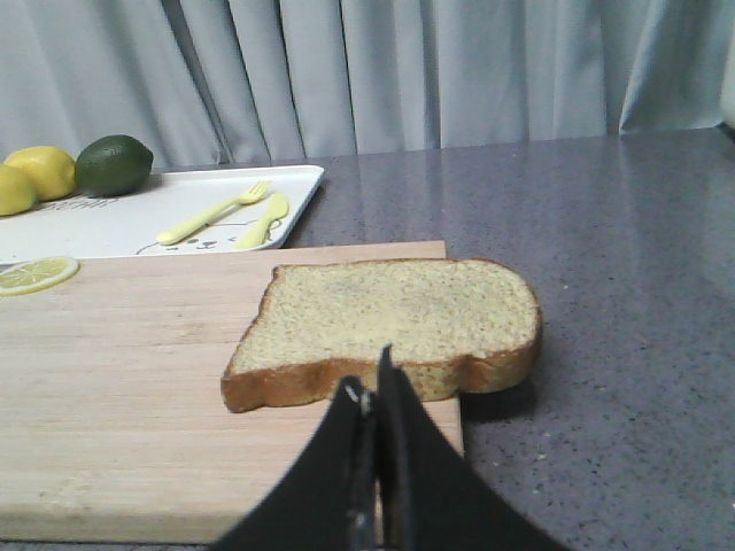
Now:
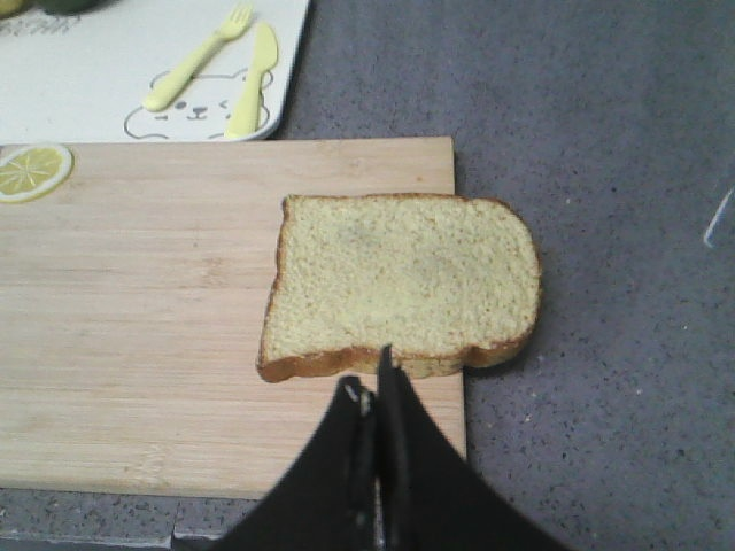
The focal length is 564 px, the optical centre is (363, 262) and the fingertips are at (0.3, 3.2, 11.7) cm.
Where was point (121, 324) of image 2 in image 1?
[82, 373]
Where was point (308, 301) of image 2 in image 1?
[287, 330]
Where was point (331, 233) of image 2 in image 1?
[319, 286]
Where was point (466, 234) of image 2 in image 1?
[457, 281]
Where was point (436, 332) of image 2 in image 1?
[425, 346]
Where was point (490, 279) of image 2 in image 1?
[483, 309]
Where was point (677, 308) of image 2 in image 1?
[699, 359]
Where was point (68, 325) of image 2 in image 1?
[25, 375]
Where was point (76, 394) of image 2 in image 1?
[11, 429]
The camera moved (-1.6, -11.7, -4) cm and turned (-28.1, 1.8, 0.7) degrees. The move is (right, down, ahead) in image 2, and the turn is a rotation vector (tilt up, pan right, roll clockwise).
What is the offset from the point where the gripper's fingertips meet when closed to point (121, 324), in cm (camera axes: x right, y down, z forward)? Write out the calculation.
In image 1: (82, 373)
Lens distortion: small
With the camera's turn undone = (82, 373) rotated by (28.1, -1.8, -0.7) degrees = (52, 93)
Disparity in y = 93 - 324 = -231 px
Pixels from centre = 93 - 262 = -169 px
Depth = (focal length × move down - pixels from centre × move ahead) / disparity = (564 × (-11.7) - (-169) × (-4)) / (-231) = (-6598.8 - 676) / (-231) = -7274.8 / (-231) = 31.5 cm
Right of the camera = (x - centre x) × depth / focal length = (121 - 363) × 31.5 / 564 = -13.5 cm
Down from the camera = (y - centre y) × depth / focal length = (324 - 262) × 31.5 / 564 = 3.5 cm
From the fingertips = (right, down, depth) - fingertips = (-13.5, 3.5, 31.5) - (0.3, 3.2, 11.7) = (-13.8, 0.3, 19.8) cm
If I closed now, would that point be between the fingertips? no
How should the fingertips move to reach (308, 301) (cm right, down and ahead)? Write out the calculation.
In image 1: (287, 330)
Lens distortion: small
With the camera's turn undone = (287, 330) rotated by (28.1, -1.8, -0.7) degrees = (262, 44)
Disparity in y = 44 - 301 = -257 px
Pixels from centre = 44 - 262 = -218 px
Depth = (focal length × move down - pixels from centre × move ahead) / disparity = (564 × (-11.7) - (-218) × (-4)) / (-257) = (-6598.8 - 872) / (-257) = -7470.8 / (-257) = 29.1 cm
Right of the camera = (x - centre x) × depth / focal length = (308 - 363) × 29.1 / 564 = -2.8 cm
Down from the camera = (y - centre y) × depth / focal length = (301 - 262) × 29.1 / 564 = 2.0 cm
From the fingertips = (right, down, depth) - fingertips = (-2.8, 2.0, 29.1) - (0.3, 3.2, 11.7) = (-3.1, -1.2, 17.4) cm
If I closed now, would that point be between the fingertips? no
